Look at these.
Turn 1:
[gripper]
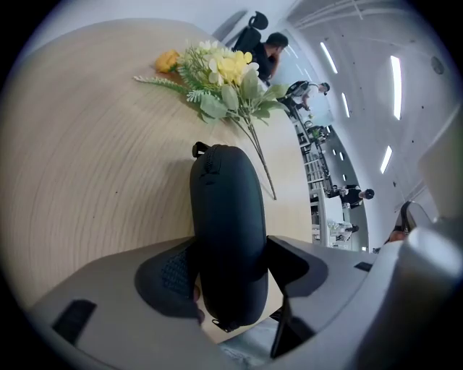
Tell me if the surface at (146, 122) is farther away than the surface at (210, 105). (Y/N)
N
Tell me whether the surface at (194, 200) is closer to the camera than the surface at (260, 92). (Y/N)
Y
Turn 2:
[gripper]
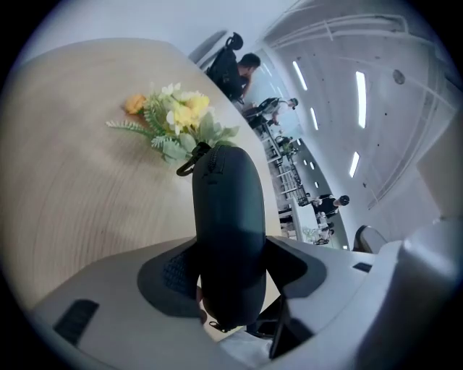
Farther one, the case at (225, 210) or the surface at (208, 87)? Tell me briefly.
Looks like the surface at (208, 87).
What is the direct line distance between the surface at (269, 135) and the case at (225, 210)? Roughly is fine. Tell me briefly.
They're about 2651 millimetres apart.
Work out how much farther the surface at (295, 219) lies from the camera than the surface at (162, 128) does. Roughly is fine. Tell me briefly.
Something like 1158 millimetres.
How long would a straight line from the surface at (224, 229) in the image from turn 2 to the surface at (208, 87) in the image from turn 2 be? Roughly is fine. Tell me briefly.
Around 644 millimetres, point to point.
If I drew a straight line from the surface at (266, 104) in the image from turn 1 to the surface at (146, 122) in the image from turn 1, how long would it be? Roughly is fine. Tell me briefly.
Around 159 millimetres.
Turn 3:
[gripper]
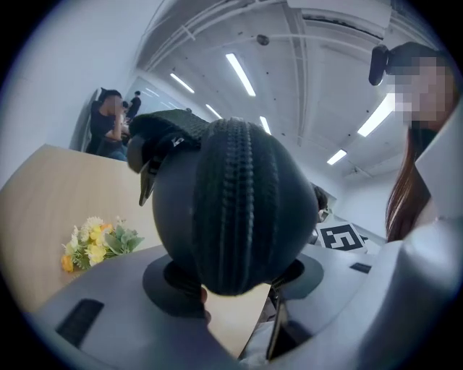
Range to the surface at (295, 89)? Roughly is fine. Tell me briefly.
Approximately 1954 millimetres.
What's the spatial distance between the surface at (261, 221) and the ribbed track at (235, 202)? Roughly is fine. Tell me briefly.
Roughly 14 millimetres.
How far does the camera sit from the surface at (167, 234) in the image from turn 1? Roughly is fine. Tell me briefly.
I'd estimate 83 millimetres.
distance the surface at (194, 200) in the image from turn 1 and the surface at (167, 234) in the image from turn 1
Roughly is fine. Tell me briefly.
Estimated: 40 millimetres.
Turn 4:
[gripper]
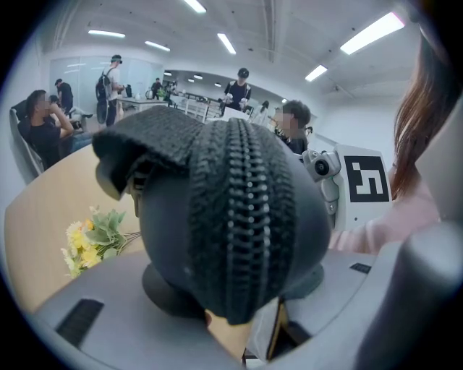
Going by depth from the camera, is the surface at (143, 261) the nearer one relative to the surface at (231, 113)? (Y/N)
Y
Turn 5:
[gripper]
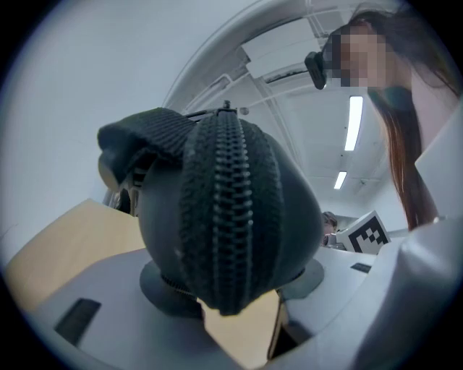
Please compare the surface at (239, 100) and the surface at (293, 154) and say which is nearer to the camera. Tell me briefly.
It's the surface at (239, 100).
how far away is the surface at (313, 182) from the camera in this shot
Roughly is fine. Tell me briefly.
I'd say 3851 millimetres.
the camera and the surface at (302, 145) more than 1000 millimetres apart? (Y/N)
Y
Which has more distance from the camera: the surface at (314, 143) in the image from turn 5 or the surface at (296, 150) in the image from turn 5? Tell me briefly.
The more distant is the surface at (296, 150) in the image from turn 5.
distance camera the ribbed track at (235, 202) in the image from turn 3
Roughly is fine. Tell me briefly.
Roughly 44 millimetres from the viewpoint.
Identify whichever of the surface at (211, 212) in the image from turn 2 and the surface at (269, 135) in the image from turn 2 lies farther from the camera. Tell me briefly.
I'd go with the surface at (269, 135) in the image from turn 2.
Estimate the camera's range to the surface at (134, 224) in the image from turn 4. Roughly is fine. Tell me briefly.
Approximately 214 millimetres.
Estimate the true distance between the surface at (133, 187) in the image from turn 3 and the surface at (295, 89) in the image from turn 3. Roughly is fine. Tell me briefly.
Roughly 3440 millimetres in a straight line.
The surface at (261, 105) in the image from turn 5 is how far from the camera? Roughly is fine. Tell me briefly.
2198 millimetres.
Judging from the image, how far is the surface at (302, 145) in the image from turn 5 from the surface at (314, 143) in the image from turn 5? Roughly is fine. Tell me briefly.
About 358 millimetres.
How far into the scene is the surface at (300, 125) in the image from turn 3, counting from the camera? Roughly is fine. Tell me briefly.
Approximately 3033 millimetres.
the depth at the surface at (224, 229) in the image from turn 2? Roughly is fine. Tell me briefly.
Approximately 82 millimetres.
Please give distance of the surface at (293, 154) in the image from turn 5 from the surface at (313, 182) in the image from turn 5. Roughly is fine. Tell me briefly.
~1712 millimetres
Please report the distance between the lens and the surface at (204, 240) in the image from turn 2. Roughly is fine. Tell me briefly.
Looks like 85 millimetres.
